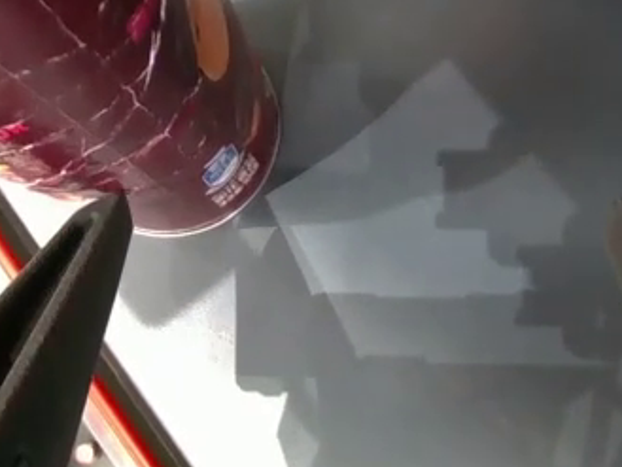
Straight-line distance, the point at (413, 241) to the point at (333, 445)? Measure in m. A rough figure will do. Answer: 0.07 m
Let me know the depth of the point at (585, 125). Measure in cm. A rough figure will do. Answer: 20 cm
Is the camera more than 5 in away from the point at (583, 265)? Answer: Yes
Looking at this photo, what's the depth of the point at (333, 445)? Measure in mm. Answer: 187 mm
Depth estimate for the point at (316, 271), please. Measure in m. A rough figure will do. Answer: 0.20 m
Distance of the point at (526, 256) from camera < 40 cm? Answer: Yes
